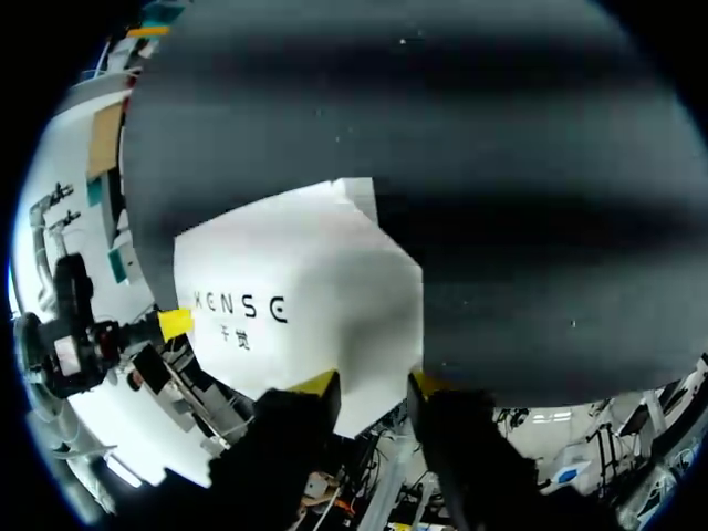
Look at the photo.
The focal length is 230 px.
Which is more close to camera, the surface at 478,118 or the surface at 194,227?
surface at 478,118
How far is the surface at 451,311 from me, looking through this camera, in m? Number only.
0.144
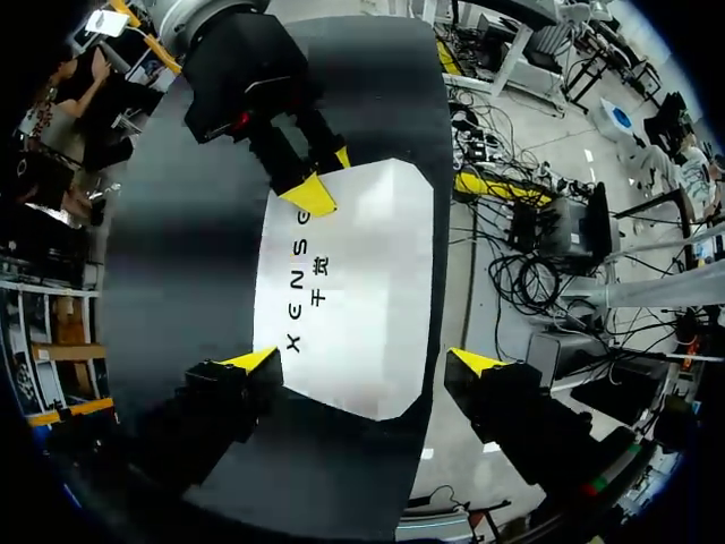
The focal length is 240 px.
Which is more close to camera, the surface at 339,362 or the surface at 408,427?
surface at 339,362
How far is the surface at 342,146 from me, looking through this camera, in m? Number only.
0.192
